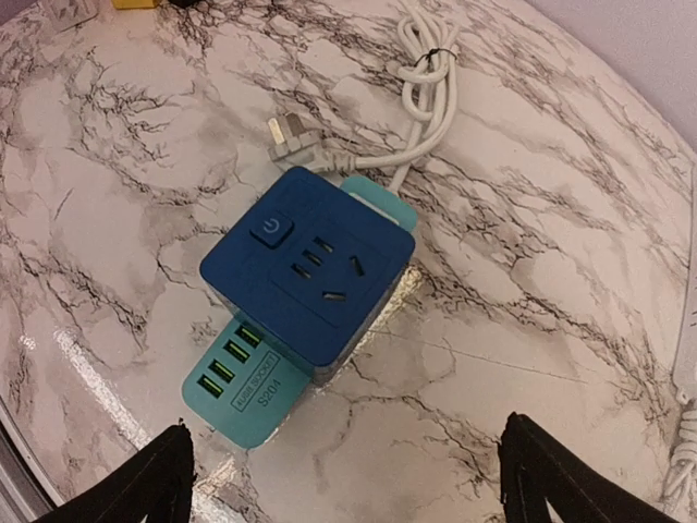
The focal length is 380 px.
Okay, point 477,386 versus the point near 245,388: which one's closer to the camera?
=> point near 245,388
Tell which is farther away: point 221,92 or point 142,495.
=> point 221,92
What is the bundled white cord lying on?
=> The marble-patterned surface
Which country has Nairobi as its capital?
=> Nairobi is the capital of Kenya.
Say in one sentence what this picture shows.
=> A blue and teal power socket with USB ports and a white cord sits on a marble-patterned surface.
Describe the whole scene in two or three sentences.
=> A blue-topped socket unit with a teal USB section rests on a white surface with dark marble-like veins. Its white cable is bundled behind it, with the plug lying nearby. Dark gripper tips show at the bottom corners, and parts of other items are visible at the edges.
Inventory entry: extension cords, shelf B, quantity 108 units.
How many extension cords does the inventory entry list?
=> The entry lists 108 units.
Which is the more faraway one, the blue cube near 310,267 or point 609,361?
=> point 609,361
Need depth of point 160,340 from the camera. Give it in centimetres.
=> 20
